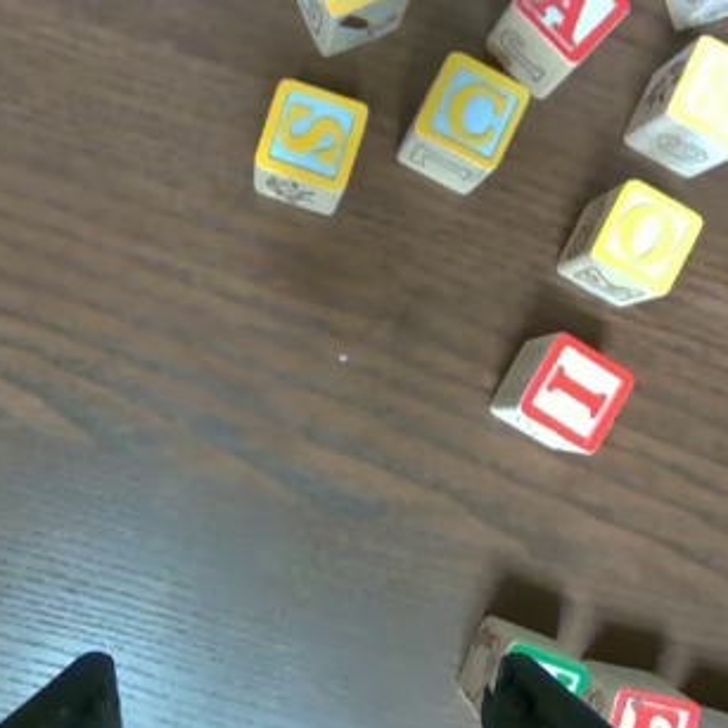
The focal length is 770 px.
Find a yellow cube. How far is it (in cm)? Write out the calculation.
Position in the image: (316, 122)
Edges: (291, 202), (327, 94)
Apparent size = sqrt((327 - 291)^2 + (202 - 94)^2) = 114 px
True size ≈ 3.5 cm
Distance from the camera = focal length * true size / apparent size = 770 * 3.5 / 114 = 23.6 cm
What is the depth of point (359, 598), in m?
0.279
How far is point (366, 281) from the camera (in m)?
0.275
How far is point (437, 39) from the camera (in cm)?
27.4
